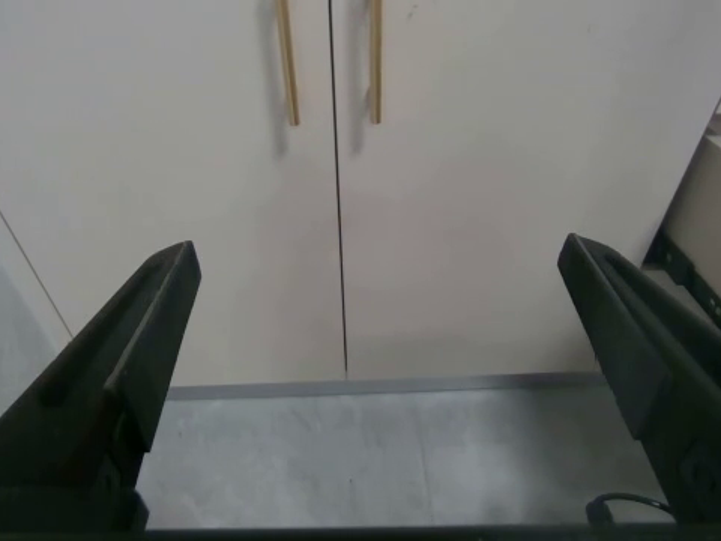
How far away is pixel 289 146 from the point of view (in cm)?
54.2

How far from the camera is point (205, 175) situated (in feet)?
1.829

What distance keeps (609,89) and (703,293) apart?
0.890ft

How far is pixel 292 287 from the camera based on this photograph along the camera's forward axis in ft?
2.236

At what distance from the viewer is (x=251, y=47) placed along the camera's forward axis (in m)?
0.471

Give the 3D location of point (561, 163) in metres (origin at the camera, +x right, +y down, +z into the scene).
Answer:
(0.233, -0.125, 0.574)

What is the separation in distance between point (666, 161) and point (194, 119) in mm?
542

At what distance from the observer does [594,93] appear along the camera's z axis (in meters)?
0.521

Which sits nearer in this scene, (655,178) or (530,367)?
(655,178)

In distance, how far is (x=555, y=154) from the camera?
0.566 metres

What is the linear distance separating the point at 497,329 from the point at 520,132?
1.077 ft

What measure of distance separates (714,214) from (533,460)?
0.482 meters

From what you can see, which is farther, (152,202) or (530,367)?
(530,367)

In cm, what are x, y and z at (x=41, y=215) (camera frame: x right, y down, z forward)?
(-39.0, -6.7, 57.9)

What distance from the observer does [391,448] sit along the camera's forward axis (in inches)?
33.58

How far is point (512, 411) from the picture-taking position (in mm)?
902

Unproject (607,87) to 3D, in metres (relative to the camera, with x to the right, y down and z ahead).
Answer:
(0.259, -0.192, 0.518)

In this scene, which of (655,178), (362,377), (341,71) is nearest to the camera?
(341,71)

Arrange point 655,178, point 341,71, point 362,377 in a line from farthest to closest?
point 362,377, point 655,178, point 341,71

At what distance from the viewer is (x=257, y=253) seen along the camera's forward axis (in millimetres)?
638

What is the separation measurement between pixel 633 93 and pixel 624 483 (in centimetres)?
61.9

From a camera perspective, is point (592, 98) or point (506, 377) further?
point (506, 377)

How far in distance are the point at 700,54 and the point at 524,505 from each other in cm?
65.6
